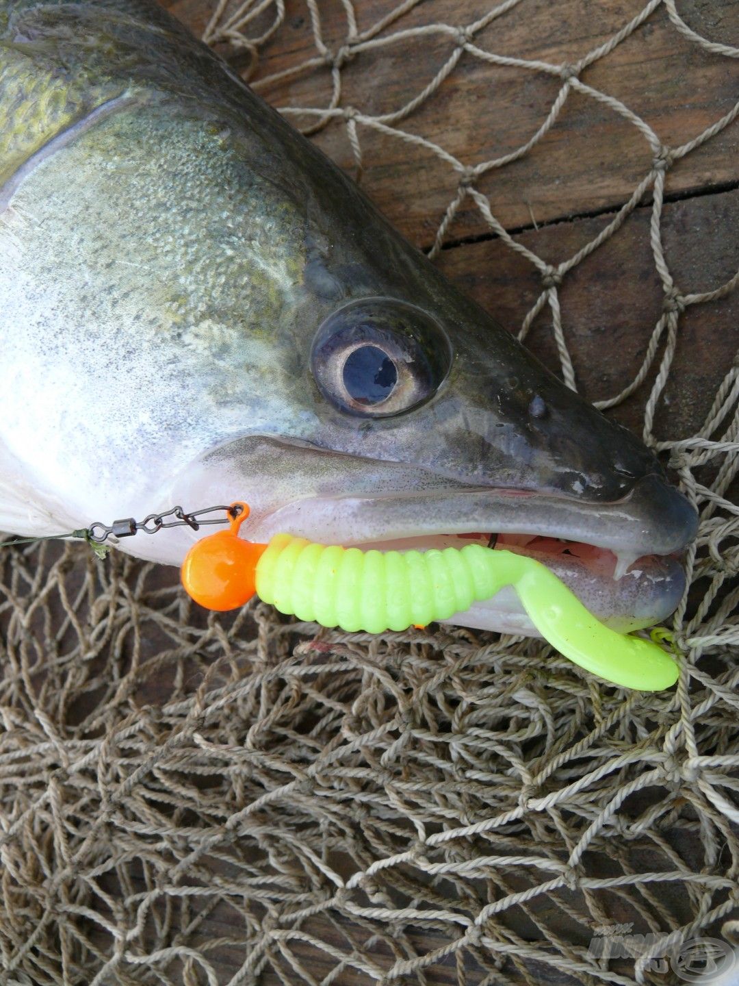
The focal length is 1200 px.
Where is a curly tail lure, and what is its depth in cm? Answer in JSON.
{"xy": [411, 593], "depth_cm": 18.6}
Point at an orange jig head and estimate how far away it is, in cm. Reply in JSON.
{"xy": [223, 567], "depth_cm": 19.7}
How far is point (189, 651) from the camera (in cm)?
26.9
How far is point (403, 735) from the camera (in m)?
0.229
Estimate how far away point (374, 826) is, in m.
0.234
